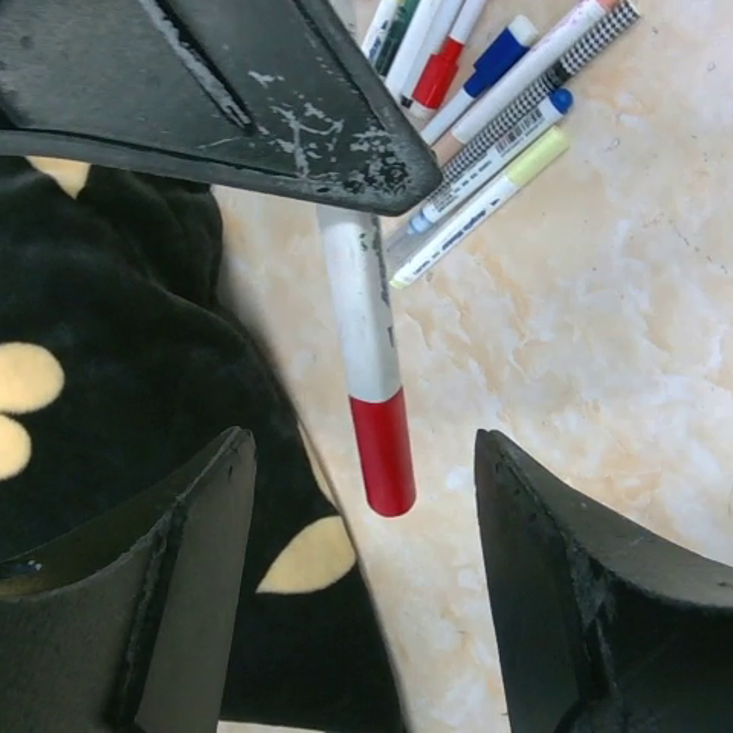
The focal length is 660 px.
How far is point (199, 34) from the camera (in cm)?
11.3
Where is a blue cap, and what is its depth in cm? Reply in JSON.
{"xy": [561, 98], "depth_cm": 29.6}
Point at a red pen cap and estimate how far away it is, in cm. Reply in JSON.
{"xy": [440, 69], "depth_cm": 32.9}
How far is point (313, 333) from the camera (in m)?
0.438
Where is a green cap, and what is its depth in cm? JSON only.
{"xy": [544, 151], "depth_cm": 30.6}
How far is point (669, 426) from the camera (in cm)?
30.7
